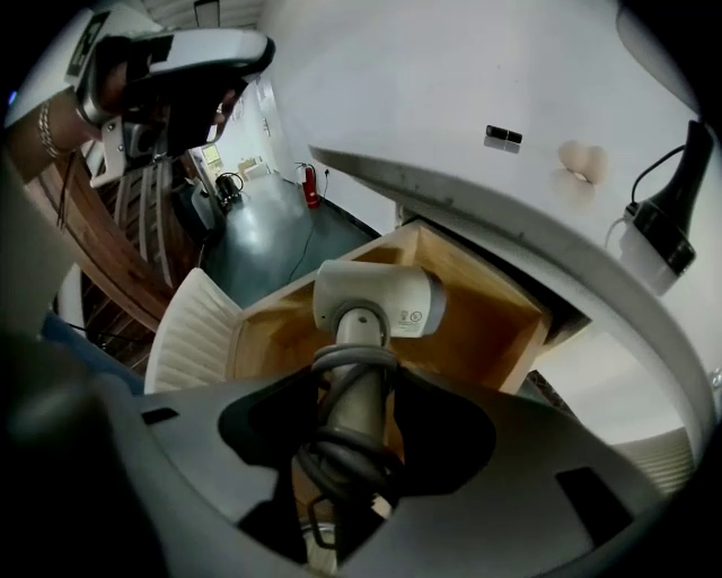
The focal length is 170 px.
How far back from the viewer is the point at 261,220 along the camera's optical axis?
193.7cm

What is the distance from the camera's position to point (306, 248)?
1464mm

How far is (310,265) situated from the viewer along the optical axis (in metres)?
1.323

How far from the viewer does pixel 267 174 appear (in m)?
3.719

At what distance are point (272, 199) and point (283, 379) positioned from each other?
10.007 ft

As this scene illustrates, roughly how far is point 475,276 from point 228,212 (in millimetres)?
3355

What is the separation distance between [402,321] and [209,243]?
2.273 m

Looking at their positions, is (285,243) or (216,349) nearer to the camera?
(216,349)

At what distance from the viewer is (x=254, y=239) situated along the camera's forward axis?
5.399ft

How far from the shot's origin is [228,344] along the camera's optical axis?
0.155 meters

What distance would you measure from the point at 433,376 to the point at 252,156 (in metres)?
5.870

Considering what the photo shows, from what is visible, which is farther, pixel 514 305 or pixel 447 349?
pixel 447 349

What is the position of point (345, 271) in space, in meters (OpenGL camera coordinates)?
(-0.011, 0.011, -0.128)

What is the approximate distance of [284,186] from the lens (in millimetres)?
2745

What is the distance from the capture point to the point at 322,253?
1.409 m

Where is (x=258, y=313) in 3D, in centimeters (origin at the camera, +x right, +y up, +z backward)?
(-12.4, -3.4, -18.9)

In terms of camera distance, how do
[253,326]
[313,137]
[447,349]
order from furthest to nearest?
[313,137] → [447,349] → [253,326]

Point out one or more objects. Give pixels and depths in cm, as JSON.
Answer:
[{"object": "hair dryer", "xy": [378, 299], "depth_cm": 12.4}, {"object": "open wooden drawer", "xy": [484, 329], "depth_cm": 23.0}]
